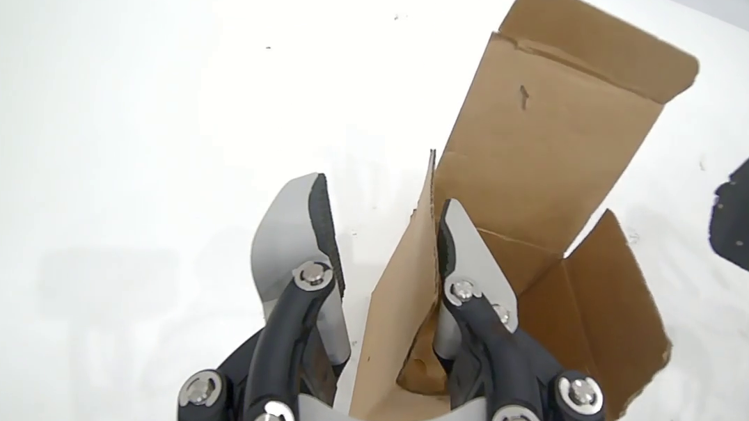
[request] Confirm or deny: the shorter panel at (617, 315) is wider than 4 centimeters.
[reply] nope
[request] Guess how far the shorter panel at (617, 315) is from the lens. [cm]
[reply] around 12.1 centimeters
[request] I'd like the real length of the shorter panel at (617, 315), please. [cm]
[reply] around 6.6 centimeters
